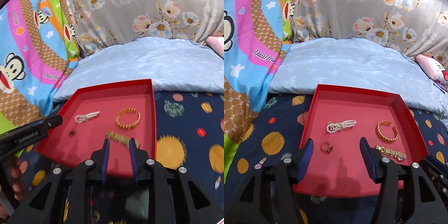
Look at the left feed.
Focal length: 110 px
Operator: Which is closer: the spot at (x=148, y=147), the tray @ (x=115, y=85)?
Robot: The spot at (x=148, y=147).
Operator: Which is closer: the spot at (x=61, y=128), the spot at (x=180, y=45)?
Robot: The spot at (x=61, y=128).
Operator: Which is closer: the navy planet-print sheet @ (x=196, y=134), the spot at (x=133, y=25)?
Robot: The navy planet-print sheet @ (x=196, y=134).
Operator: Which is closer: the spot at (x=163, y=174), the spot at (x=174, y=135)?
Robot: The spot at (x=163, y=174).
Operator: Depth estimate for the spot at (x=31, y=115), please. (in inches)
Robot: Approximately 13.8 inches.
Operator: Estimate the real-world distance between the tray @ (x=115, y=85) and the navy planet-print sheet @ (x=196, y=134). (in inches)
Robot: Approximately 9.7 inches.
